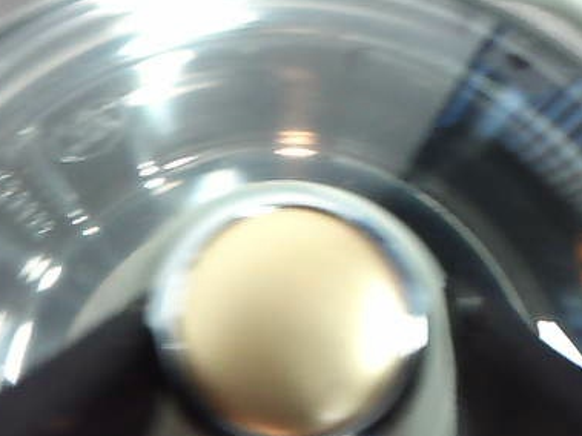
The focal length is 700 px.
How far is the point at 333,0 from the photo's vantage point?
21.5cm

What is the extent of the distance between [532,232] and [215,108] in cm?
11.3

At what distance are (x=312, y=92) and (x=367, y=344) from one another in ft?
0.478

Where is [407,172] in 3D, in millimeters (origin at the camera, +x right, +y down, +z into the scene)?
(42, -16, 247)

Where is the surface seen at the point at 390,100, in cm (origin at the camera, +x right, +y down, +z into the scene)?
(3.4, -4.0, 23.3)

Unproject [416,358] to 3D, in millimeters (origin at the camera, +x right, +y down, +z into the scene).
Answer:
(19, 21, 105)

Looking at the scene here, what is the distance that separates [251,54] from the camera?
22.4 cm

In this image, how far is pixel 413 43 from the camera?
0.723 feet

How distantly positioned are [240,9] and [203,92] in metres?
0.030

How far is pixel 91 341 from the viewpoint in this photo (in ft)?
0.354

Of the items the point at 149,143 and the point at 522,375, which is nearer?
the point at 522,375

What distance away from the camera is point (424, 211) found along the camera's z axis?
0.250 metres

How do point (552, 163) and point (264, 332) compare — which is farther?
point (552, 163)

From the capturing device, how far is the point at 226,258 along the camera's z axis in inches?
4.26

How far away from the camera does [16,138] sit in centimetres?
20.7

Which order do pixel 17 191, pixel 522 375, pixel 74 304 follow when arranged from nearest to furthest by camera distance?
pixel 522 375, pixel 17 191, pixel 74 304

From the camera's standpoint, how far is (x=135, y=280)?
0.149 meters

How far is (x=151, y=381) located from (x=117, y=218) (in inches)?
5.02

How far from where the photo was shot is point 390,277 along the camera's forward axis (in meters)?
0.106

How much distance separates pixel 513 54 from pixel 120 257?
0.145 metres

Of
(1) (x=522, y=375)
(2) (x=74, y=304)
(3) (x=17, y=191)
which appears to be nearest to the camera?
(1) (x=522, y=375)

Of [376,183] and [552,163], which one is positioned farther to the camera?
[376,183]
